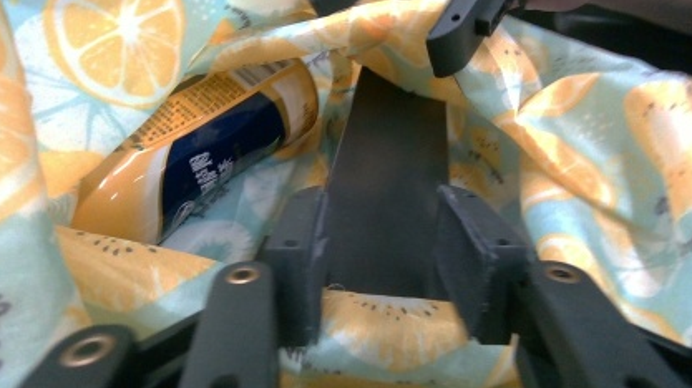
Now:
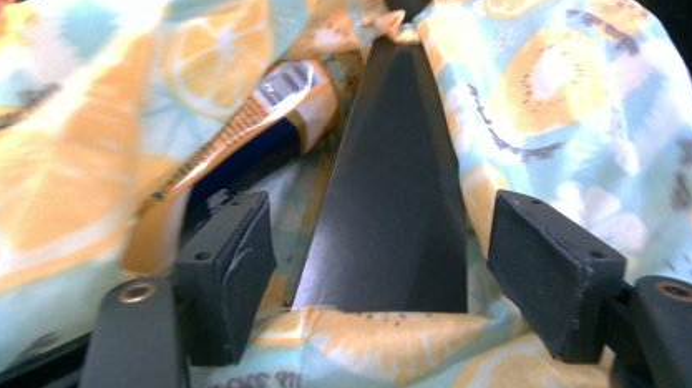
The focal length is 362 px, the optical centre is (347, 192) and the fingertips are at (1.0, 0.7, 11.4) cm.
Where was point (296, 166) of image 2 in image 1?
[289, 162]
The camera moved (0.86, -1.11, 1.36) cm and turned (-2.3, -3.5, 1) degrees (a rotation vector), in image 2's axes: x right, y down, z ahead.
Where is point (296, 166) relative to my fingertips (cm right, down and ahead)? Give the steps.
Same point in image 1: (289, 162)
Lens distortion: small
Without the rotation = (289, 162) rotated by (2.3, 3.5, -1) degrees = (311, 148)
Parallax in y = 148 - 166 = -18 px
Pixels from centre = 148 - 192 = -44 px
Depth = (focal length × move down - pixels from centre × move ahead) / parallax = (362 × (-1.11) - (-44) × 1.36) / (-18) = (-401.82 - (-59.84)) / (-18) = -341.98 / (-18) = 19.0 cm
Right of the camera = (x - centre x) × depth / focal length = (296 - 347) × 19.0 / 362 = -2.7 cm
Down from the camera = (y - centre y) × depth / focal length = (166 - 192) × 19.0 / 362 = -1.4 cm
Offset = (right, down, depth) - fingertips = (-2.7, -1.4, 19.0) - (1.0, 0.7, 11.4) = (-3.7, -2.1, 7.6) cm
Is that point where the fingertips would close? no
